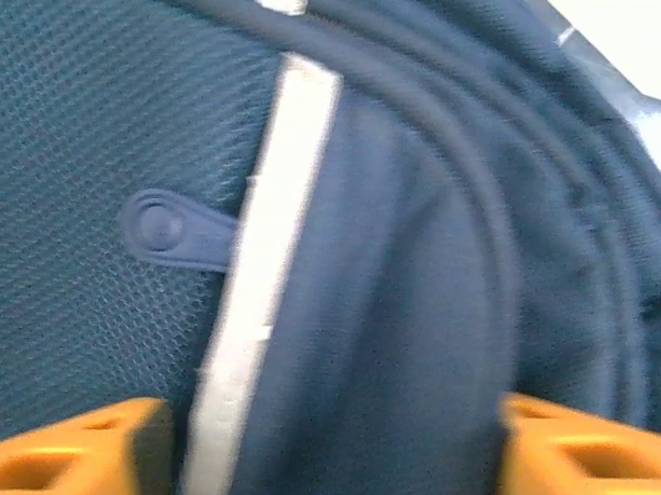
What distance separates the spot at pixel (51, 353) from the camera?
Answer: 8.3cm.
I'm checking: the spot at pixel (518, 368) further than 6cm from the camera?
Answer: Yes.
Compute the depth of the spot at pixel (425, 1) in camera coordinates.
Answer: 9.6cm.
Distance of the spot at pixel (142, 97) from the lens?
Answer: 8.0cm.
